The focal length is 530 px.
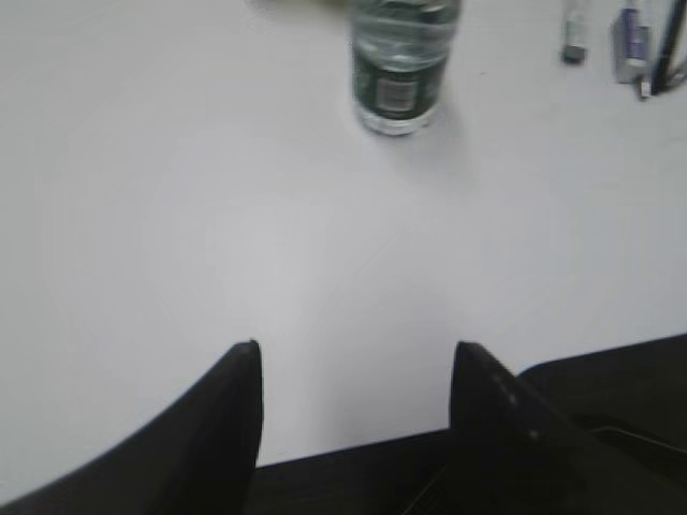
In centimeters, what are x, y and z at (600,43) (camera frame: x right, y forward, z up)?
(18.3, 38.1, 13.9)

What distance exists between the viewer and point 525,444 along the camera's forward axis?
7.8 centimetres

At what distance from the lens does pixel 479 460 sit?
0.098 metres

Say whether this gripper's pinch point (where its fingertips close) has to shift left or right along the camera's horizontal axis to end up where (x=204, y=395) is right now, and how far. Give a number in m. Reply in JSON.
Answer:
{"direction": "left", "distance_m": 0.027}

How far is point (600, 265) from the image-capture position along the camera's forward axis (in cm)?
32.8

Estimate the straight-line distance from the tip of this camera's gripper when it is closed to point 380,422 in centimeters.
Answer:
19.5

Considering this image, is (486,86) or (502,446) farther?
(486,86)

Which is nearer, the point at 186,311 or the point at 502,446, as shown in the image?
the point at 502,446

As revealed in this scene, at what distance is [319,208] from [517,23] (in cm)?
20.3

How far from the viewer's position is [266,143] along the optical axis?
0.358m

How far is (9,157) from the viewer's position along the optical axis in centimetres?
35.7

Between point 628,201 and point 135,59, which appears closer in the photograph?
point 628,201

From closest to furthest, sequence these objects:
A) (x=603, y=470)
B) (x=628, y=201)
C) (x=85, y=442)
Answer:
(x=603, y=470) → (x=85, y=442) → (x=628, y=201)

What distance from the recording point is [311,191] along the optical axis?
347 millimetres

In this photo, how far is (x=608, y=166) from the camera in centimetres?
35.0

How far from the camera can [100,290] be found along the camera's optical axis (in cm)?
32.8

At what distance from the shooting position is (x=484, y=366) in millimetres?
103

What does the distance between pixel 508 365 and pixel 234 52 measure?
281 millimetres

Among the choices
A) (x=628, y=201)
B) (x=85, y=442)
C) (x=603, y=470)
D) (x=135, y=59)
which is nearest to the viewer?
(x=603, y=470)

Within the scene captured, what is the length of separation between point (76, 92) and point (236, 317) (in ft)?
0.654

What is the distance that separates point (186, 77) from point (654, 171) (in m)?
0.323

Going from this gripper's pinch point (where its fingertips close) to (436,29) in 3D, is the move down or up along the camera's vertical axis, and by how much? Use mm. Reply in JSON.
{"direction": "up", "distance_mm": 138}

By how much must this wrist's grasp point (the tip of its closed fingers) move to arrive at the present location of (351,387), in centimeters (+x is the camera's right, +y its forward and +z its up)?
(0.1, 18.7, -5.2)

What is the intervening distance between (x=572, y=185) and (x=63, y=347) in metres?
0.332

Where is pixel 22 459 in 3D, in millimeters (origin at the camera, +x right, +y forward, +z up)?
(-181, 298, -125)

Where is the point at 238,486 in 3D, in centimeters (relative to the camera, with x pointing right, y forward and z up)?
(-2.0, 10.1, -4.7)

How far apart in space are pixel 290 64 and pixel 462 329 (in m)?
0.218
